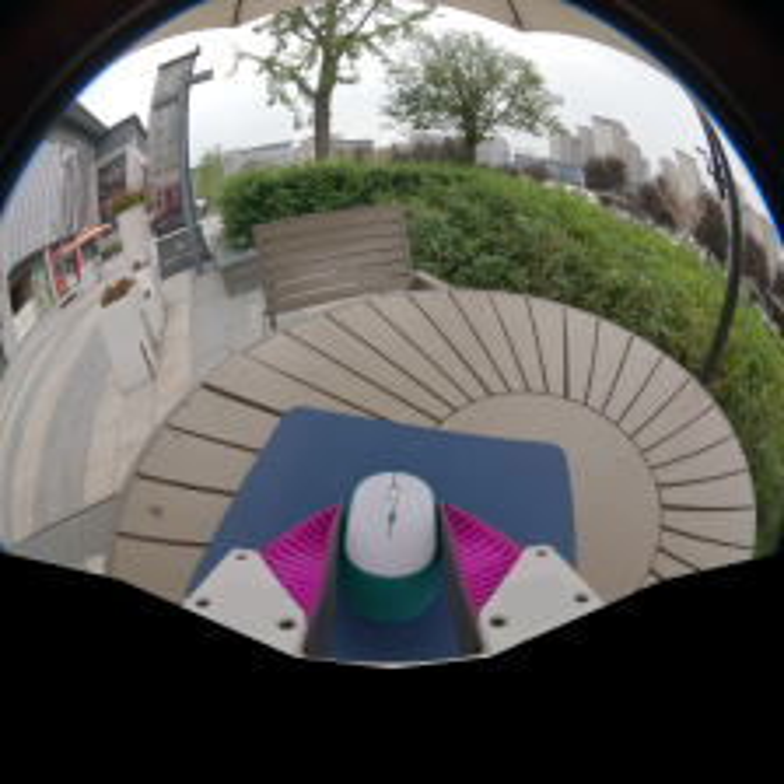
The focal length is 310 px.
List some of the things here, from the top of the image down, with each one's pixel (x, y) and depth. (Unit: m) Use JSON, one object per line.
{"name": "green tree", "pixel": [208, 173], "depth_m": 2.784}
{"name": "brown wooden chair", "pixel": [306, 260], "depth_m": 0.802}
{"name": "white planter", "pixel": [152, 299], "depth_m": 1.923}
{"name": "dark blue mouse pad", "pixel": [313, 460], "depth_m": 0.237}

